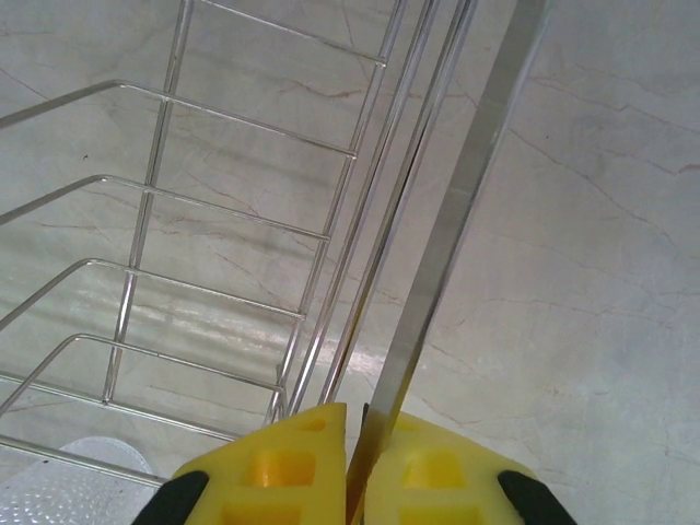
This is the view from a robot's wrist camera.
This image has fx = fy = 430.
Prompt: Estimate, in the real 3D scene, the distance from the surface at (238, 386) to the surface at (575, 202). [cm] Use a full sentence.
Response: The segment joining the surface at (238, 386) and the surface at (575, 202) has a length of 16.3 centimeters.

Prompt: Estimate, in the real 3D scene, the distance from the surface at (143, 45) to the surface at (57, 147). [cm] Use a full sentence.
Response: The segment joining the surface at (143, 45) and the surface at (57, 147) has a length of 5.3 centimeters.

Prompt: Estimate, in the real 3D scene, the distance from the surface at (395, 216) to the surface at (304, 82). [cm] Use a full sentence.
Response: The segment joining the surface at (395, 216) and the surface at (304, 82) has a length of 6.1 centimeters.

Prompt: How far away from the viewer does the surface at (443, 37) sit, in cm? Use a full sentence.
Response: The camera sees the surface at (443, 37) at a depth of 15.6 centimeters.

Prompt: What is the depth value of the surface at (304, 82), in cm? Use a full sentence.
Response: Looking through the camera, the surface at (304, 82) is about 16.0 centimeters away.

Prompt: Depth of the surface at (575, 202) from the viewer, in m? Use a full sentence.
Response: The camera is separated from the surface at (575, 202) by 0.171 meters.

